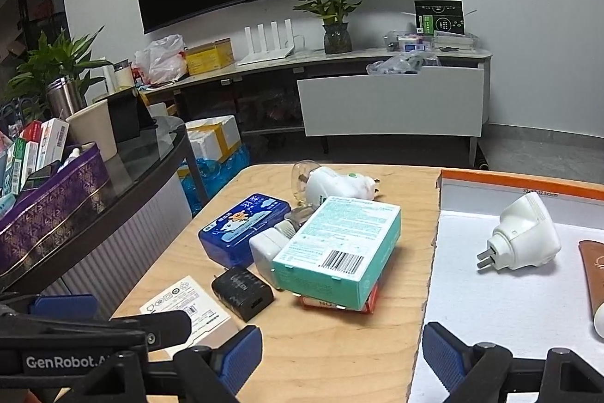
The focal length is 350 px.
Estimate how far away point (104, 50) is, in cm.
141.7
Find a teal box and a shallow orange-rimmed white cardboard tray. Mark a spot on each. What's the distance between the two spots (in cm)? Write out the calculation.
Teal box: at (338, 255), depth ≈ 25.0 cm
Shallow orange-rimmed white cardboard tray: at (528, 310), depth ≈ 24.8 cm
Difference across the image ≈ 16.0 cm
Depth difference = 25.0 - 24.8 = 0.2 cm
Straight-line distance = √(difference across the image² + depth difference²) = √(16.0² + 0.2²) = 16.0 cm
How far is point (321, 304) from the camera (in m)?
0.272
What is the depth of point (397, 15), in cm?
120.1
